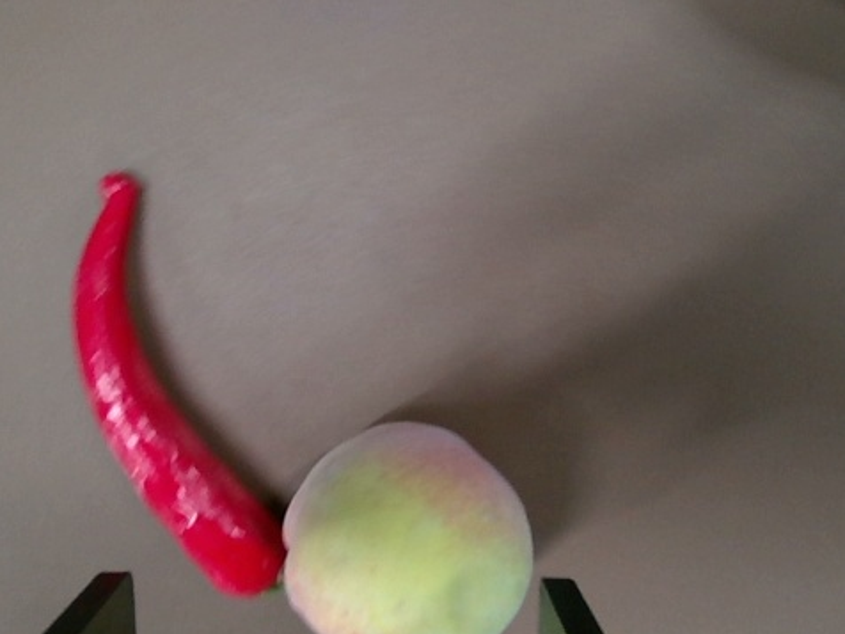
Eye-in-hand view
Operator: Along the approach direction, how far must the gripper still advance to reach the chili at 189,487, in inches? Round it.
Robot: 3 inches.
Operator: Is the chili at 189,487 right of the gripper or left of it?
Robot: Left.
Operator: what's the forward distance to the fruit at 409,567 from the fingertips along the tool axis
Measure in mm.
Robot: 19 millimetres.
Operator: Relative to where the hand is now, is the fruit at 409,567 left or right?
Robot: Right.
